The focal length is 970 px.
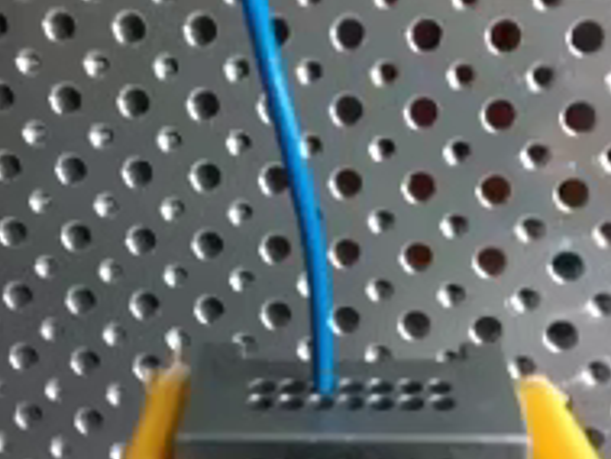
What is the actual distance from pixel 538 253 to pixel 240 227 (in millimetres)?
83

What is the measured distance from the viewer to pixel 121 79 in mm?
273

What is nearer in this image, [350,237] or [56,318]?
[350,237]

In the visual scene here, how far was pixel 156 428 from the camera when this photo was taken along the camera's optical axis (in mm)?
120

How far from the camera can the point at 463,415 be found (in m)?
0.11

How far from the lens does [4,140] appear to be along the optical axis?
0.28 meters

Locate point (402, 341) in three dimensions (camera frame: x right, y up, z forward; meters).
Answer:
(0.028, -0.032, 0.275)

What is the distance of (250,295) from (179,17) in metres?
0.08

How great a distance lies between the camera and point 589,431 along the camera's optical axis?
0.28 metres

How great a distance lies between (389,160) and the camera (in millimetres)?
262

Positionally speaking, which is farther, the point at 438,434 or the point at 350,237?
the point at 350,237

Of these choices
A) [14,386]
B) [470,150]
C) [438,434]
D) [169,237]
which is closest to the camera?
[438,434]

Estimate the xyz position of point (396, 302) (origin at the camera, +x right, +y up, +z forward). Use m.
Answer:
(0.025, -0.020, 0.272)

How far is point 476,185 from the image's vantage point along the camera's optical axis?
25.9cm

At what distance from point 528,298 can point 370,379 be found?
0.16 meters

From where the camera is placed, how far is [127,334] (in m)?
0.29

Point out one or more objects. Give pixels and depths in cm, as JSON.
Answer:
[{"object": "grey rectangular connector", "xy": [350, 418], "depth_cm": 11.2}]
